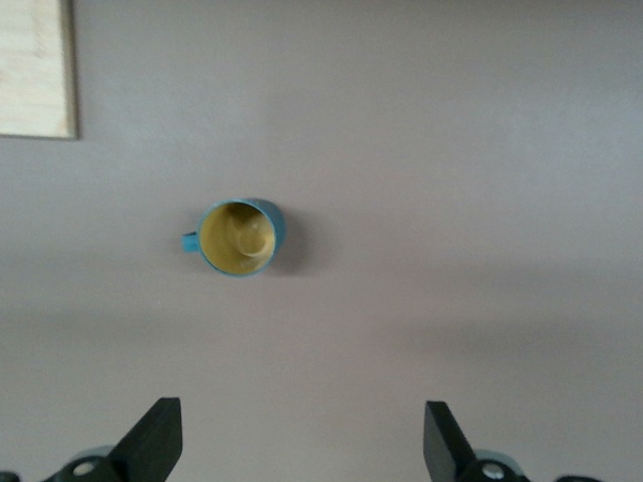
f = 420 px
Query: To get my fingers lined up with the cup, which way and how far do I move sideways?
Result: left 10.5 cm
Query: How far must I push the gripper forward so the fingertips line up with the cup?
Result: 36.8 cm
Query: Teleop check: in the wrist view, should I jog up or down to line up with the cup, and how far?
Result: up 4.6 cm
